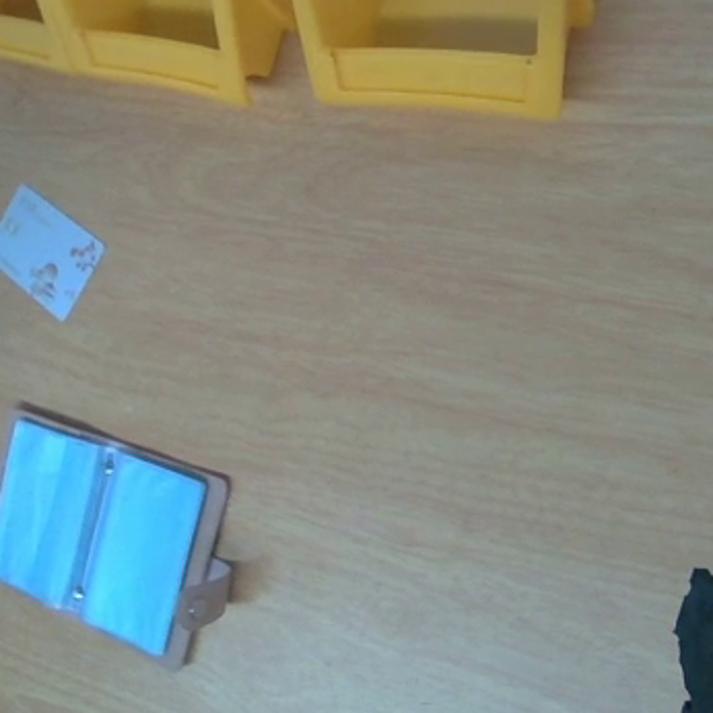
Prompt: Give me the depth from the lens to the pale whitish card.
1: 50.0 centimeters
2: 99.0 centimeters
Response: 1

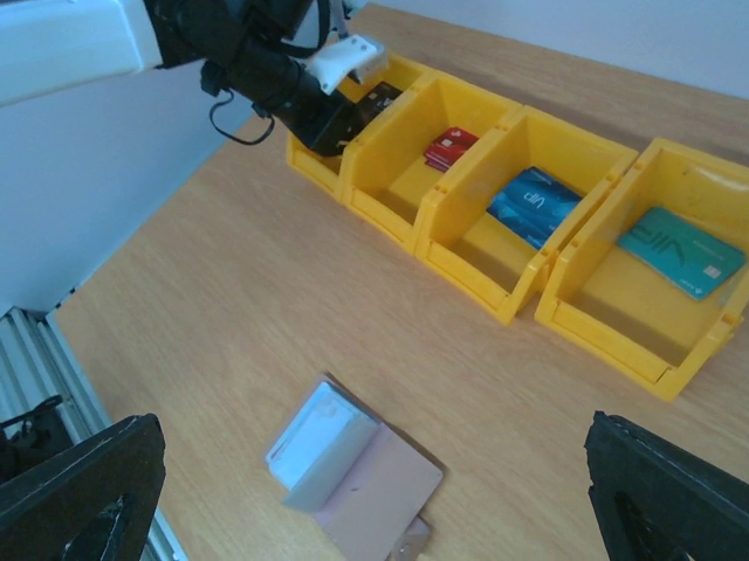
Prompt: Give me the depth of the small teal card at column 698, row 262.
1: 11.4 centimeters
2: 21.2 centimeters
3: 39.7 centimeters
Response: 3

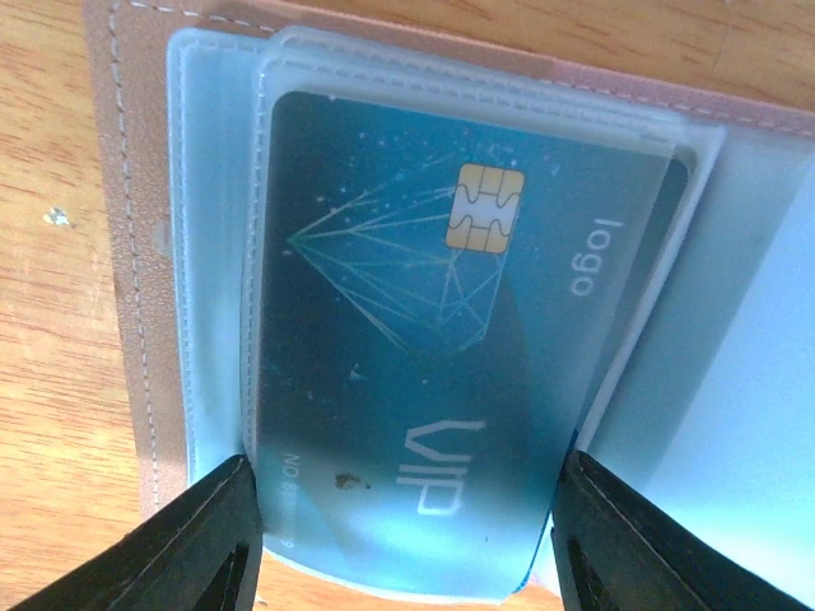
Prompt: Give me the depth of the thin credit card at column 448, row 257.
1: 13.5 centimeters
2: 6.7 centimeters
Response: 2

